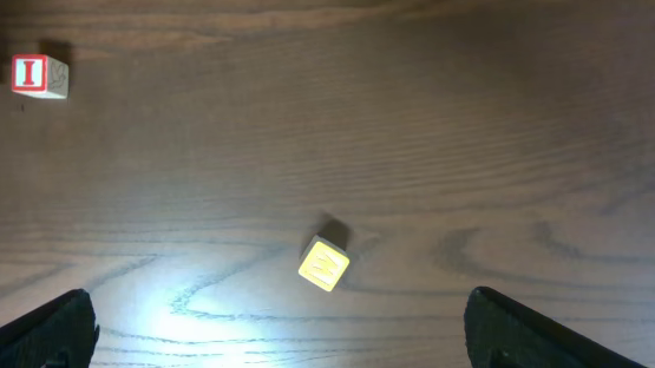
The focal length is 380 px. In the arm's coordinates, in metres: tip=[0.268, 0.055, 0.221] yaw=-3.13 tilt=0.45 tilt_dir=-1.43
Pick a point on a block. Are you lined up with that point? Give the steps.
Block: pixel (38, 71)
Spot straight below the gripper: (292, 223)
Error right in the picture ≈ -0.205 m
Error up in the picture ≈ 0.122 m
Picture right, in the arm's axes = (cos(yaw), sin(yaw)) = (cos(-3.13), sin(-3.13)) = (-1.000, -0.012)
Picture up, in the arm's axes = (-sin(yaw), cos(yaw)) = (0.012, -1.000)
Move = error right × picture right + error up × picture up = -0.205 × (-1.000, -0.012) + 0.122 × (0.012, -1.000) = (0.206, -0.120) m
New position = tip + move = (0.268, 0.055) + (0.206, -0.120) = (0.474, -0.065) m
Distance to move = √(0.206² + (-0.120)²) = 0.238 m
Lined up (within 0.02 m)? 0.238 ≥ 0.02, so no
